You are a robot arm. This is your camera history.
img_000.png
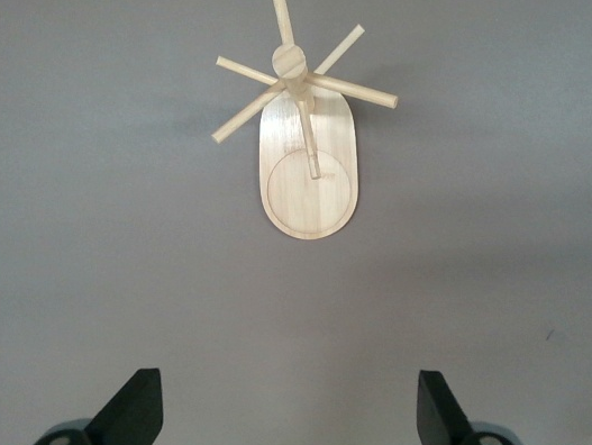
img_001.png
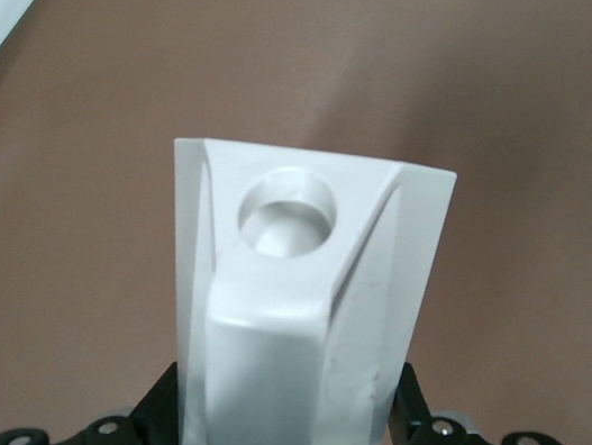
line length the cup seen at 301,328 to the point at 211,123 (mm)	507
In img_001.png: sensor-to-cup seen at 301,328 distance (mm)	86
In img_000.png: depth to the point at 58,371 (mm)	695
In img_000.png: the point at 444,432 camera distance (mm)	115
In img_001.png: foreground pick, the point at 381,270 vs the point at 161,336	point at 381,270
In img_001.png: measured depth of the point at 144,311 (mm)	532
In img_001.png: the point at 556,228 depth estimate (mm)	538
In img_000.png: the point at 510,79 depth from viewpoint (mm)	586
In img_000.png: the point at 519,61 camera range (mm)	581
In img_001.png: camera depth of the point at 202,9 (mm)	577
